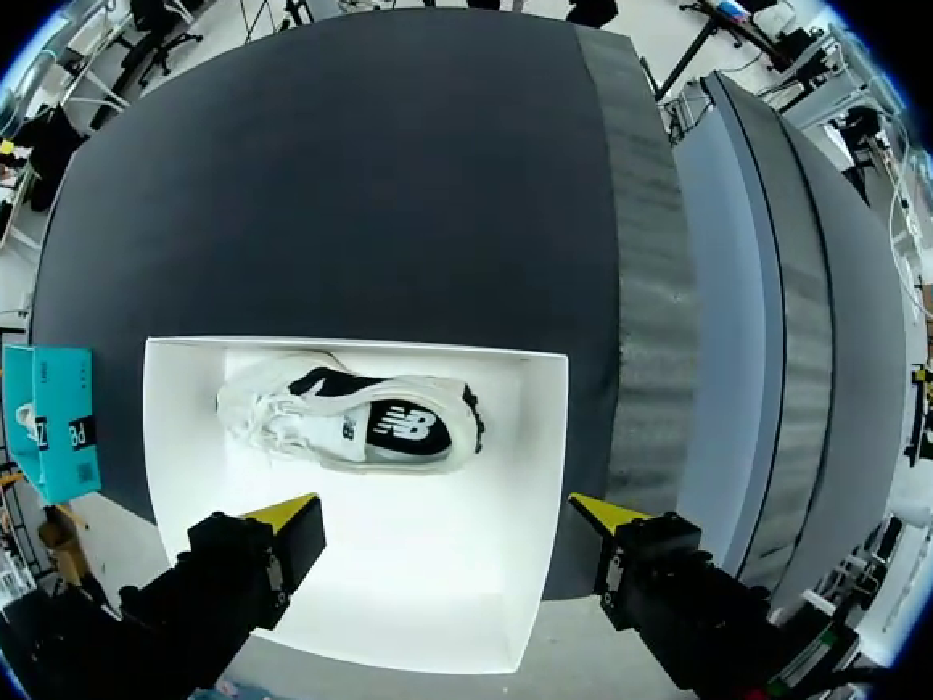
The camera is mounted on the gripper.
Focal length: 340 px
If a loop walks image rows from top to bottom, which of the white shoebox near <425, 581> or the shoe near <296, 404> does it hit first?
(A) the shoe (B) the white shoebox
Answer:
(A)
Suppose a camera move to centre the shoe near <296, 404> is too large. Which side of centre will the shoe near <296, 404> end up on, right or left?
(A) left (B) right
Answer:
(B)
